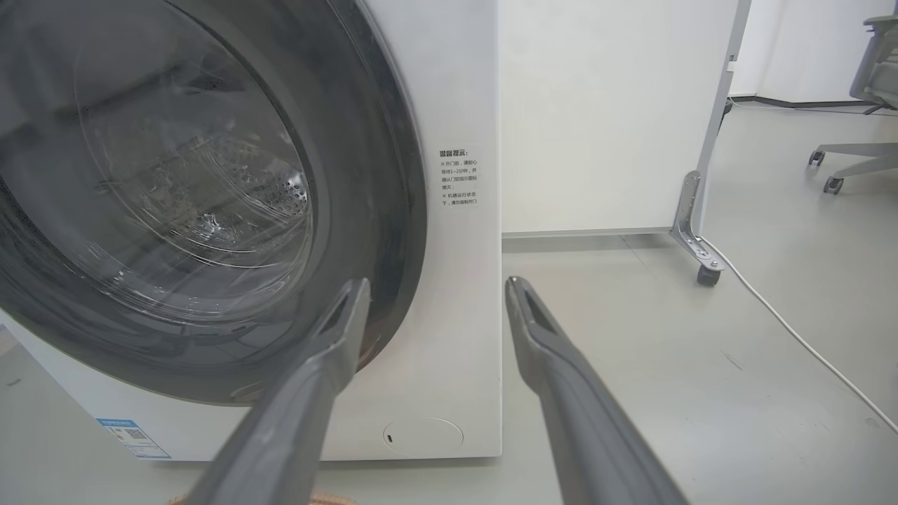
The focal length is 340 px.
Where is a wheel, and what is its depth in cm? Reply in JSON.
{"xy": [709, 275], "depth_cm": 80.3}
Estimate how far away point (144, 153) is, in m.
0.320
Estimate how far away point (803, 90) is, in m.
2.100
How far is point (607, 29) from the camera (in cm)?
68.9
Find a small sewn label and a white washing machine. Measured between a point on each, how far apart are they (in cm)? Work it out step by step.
Small sewn label: pixel (459, 165), depth ≈ 28.0 cm
White washing machine: pixel (250, 153), depth ≈ 31.5 cm
Difference across the image ≈ 19.4 cm
Depth difference = 31.5 − 28.0 = 3.5 cm
Straight-line distance = √(difference across the image² + depth difference²) = √(19.4² + 3.5²) = 19.7 cm
